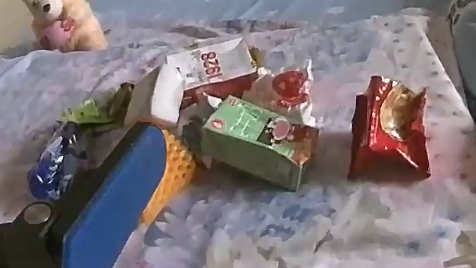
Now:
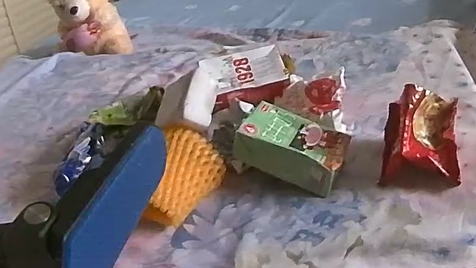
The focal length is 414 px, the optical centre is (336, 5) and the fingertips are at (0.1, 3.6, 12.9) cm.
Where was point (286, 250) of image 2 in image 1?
[256, 246]
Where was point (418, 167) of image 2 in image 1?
[387, 159]
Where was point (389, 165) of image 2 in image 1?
[358, 157]
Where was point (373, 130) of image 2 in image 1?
[343, 121]
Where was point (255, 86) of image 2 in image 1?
[223, 80]
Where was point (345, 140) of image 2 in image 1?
[313, 133]
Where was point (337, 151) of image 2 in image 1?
[305, 145]
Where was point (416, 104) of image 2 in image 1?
[383, 95]
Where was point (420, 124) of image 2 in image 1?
[387, 116]
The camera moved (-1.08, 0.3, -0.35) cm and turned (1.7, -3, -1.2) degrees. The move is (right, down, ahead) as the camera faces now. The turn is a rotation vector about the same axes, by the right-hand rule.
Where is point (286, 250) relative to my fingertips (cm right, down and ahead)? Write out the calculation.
Match in image 1: (256, 246)
Lens distortion: too large to triangulate
Estimated depth ≈ 24.7 cm
Right of the camera ≈ -3.5 cm
Down from the camera ≈ 16.8 cm
Offset = (right, down, depth) − fingertips = (-3.5, 16.8, 24.7) − (0.1, 3.6, 12.9) = (-3.6, 13.2, 11.8) cm
Between the fingers? no
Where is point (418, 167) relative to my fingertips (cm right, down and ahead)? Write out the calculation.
Match in image 1: (387, 159)
Lens distortion: too large to triangulate
Estimated depth ≈ 31.4 cm
Right of the camera ≈ 6.7 cm
Down from the camera ≈ 13.1 cm
Offset = (right, down, depth) − fingertips = (6.7, 13.1, 31.4) − (0.1, 3.6, 12.9) = (6.6, 9.5, 18.5) cm
Between the fingers? no
